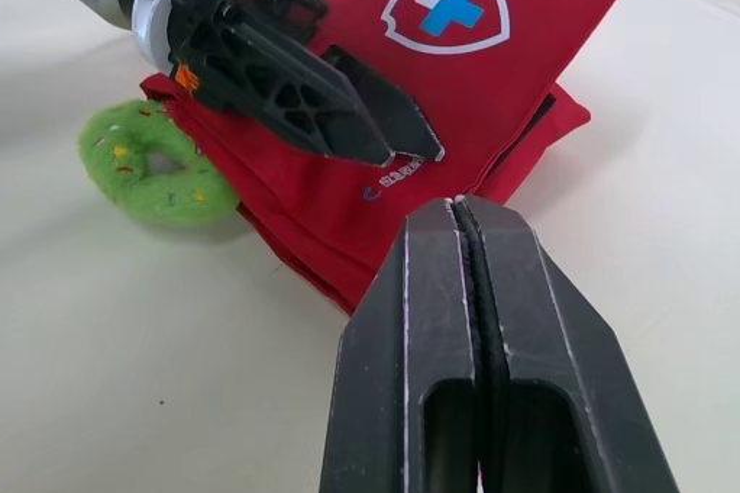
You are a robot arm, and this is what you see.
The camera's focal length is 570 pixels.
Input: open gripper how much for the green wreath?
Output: 1.6 inches
